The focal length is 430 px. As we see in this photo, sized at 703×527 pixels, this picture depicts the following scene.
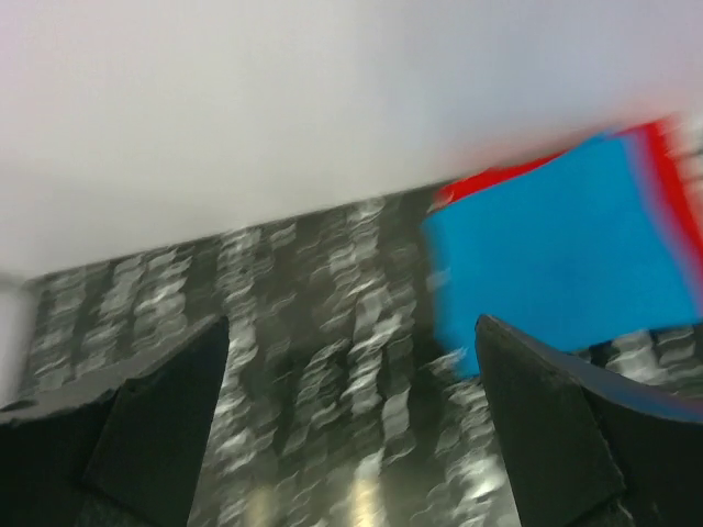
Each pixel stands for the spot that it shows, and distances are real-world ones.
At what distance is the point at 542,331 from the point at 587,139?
0.220m

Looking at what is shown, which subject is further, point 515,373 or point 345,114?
point 345,114

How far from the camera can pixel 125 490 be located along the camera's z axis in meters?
0.083

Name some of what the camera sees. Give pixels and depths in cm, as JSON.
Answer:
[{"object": "red t-shirt", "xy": [665, 165], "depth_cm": 45.7}]

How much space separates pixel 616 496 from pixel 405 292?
1.535ft

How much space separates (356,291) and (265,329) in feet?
0.469

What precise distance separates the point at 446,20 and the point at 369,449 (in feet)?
1.433

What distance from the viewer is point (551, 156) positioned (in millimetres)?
503

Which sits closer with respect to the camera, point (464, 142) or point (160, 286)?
point (464, 142)

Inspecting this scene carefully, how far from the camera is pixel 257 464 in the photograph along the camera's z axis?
0.540 m

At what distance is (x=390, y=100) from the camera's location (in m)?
0.417

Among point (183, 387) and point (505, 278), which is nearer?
point (183, 387)

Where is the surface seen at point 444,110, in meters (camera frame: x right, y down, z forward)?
(0.089, -0.160, 0.434)

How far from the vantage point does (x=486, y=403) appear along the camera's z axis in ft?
1.513

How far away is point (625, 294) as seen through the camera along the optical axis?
0.421 meters

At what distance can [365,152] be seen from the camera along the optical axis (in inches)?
19.61

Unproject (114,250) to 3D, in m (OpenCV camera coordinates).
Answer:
(-0.421, -0.030, 0.745)

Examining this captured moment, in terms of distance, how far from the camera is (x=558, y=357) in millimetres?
104
